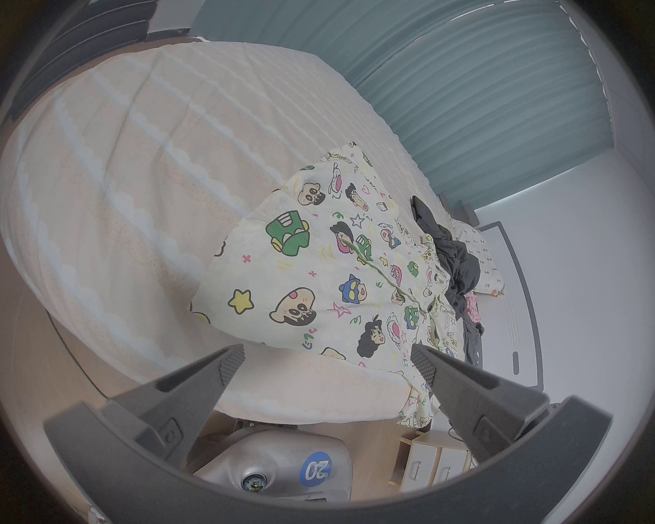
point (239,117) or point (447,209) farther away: Point (447,209)
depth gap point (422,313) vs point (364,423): 14 cm
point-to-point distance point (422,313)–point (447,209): 167 cm
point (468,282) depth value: 56 cm
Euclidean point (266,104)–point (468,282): 80 cm
